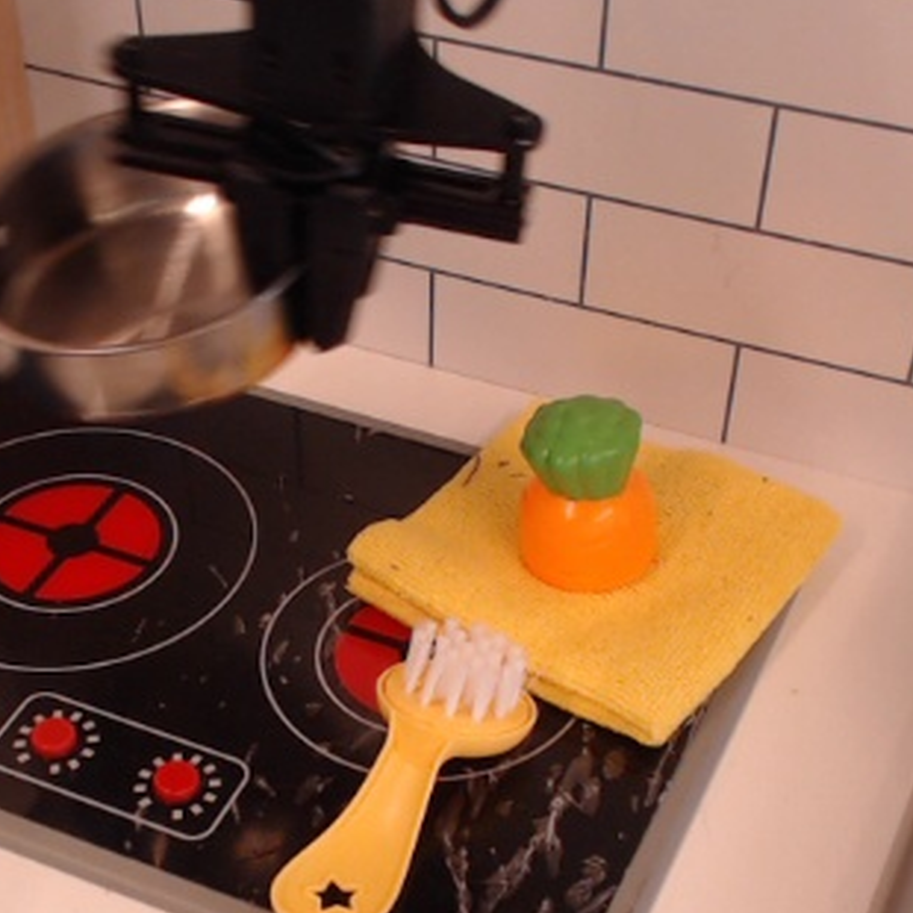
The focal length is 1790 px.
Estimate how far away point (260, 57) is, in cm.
39.8
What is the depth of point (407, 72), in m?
0.419
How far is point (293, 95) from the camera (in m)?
0.404
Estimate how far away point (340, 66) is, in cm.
39.4
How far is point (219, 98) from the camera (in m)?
0.412
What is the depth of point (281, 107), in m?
0.407
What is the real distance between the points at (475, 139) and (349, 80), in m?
0.031
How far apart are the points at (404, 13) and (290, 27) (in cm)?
3.8
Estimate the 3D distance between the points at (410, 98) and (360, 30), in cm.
3.0
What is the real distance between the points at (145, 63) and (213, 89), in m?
0.019
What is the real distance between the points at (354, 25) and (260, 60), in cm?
2.5
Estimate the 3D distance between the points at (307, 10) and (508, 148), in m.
0.054
